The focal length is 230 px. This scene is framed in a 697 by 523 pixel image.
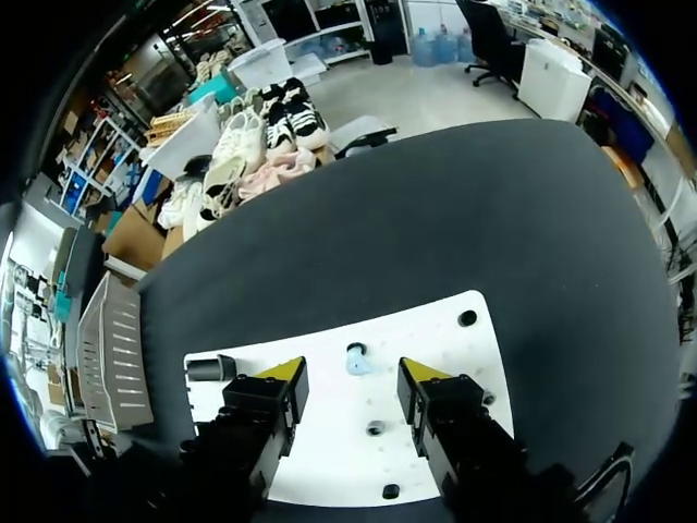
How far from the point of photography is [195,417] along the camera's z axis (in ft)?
0.559

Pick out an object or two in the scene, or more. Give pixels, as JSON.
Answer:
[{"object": "small blue loose earbud", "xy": [356, 360]}]

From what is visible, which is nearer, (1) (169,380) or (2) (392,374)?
(2) (392,374)

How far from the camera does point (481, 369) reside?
0.135 meters

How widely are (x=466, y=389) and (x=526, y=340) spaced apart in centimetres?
11.0

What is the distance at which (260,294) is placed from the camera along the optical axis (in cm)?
20.6

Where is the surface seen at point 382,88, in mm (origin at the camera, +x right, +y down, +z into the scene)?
(262, -1649, 1550)

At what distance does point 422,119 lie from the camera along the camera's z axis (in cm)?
130.4

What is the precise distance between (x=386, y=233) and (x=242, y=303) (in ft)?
0.501

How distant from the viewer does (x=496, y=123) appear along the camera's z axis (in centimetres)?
21.5

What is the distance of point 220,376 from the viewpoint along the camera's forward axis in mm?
158

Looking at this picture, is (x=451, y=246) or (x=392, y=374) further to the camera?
(x=451, y=246)

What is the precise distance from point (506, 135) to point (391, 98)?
5.869 ft

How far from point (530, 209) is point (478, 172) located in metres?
0.066

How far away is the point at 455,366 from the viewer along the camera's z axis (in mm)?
141

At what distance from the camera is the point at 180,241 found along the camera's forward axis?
64.3 cm

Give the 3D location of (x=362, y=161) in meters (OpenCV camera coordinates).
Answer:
(0.010, -0.123, 0.232)
